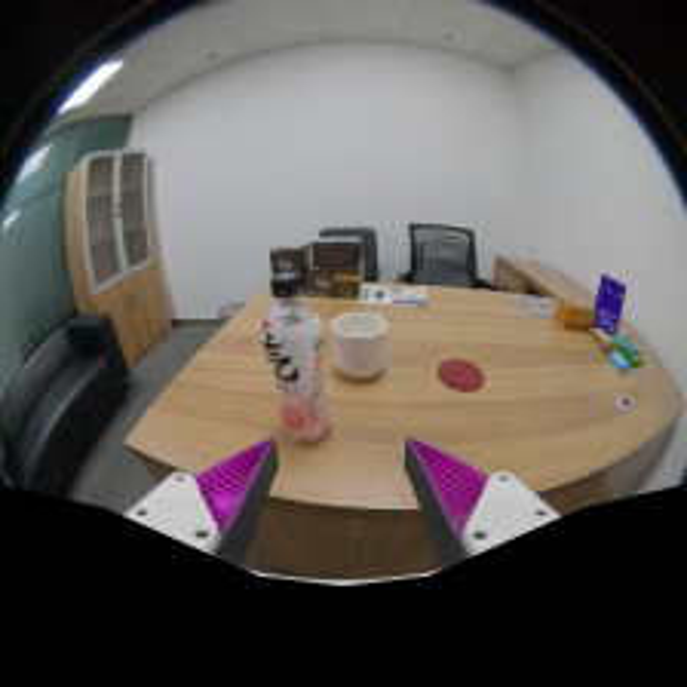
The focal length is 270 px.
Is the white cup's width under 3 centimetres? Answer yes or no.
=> No
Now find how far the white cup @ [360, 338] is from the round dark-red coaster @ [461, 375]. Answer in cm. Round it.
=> 20 centimetres
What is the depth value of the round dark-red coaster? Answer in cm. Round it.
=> 44 centimetres
